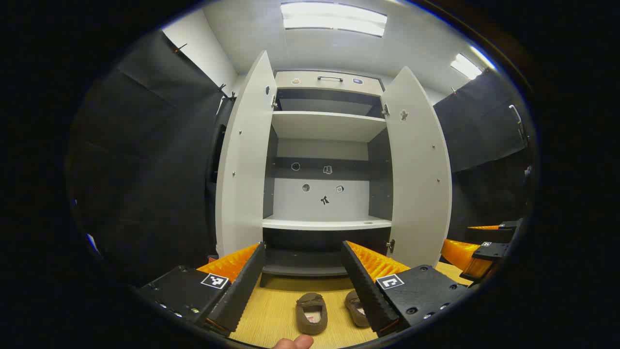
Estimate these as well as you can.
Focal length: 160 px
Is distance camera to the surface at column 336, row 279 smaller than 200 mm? No
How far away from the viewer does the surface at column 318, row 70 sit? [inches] 23.0 in
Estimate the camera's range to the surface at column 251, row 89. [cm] 28.8 cm
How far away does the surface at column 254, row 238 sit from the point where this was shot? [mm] 377 mm
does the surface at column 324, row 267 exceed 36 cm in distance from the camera Yes
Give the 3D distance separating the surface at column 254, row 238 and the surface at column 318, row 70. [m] 0.828 m
